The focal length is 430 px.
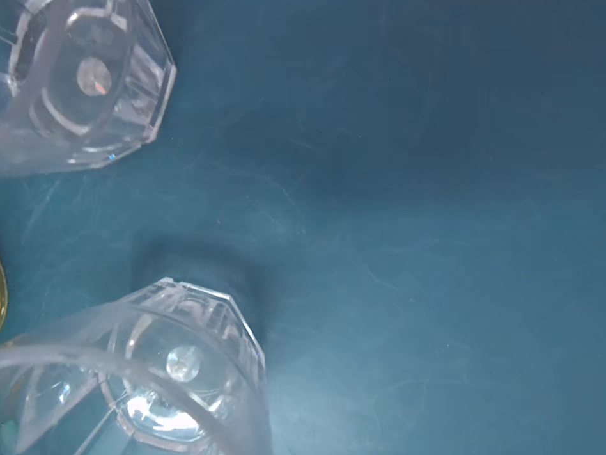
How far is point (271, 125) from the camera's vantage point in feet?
0.560

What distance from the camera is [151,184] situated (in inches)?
6.79

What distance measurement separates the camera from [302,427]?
0.593ft

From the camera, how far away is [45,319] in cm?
17.7

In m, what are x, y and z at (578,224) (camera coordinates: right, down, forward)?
(0.104, -0.001, 0.173)

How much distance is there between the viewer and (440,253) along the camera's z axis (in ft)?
0.571

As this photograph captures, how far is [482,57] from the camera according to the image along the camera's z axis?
0.169 meters

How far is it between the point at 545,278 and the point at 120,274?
0.562 feet

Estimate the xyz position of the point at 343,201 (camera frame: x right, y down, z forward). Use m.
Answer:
(0.015, -0.009, 0.173)

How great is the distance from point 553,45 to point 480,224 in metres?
0.065

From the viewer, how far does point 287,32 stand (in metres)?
0.168

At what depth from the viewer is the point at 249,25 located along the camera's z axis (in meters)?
0.168

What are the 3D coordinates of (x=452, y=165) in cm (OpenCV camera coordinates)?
(5.6, -2.2, 17.2)

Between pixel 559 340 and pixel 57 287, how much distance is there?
0.681ft

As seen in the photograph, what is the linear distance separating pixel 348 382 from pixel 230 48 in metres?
0.134

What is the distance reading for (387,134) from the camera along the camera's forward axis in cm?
17.1

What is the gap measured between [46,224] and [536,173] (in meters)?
0.197

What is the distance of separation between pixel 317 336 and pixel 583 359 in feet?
0.344
